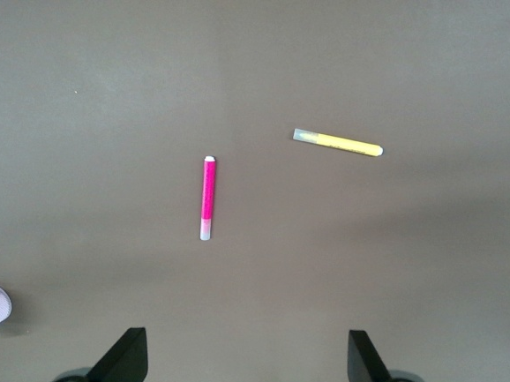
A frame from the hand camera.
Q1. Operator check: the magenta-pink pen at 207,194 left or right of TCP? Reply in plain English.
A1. Relative to the gripper, the magenta-pink pen at 207,194 is on the left.

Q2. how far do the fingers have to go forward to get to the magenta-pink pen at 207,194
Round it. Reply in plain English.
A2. Along where the gripper points, the separation between its tips and the magenta-pink pen at 207,194 is 0.37 metres.

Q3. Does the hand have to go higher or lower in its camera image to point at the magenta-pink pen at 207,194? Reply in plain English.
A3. In my own camera frame, to point at the magenta-pink pen at 207,194 I have to go up.

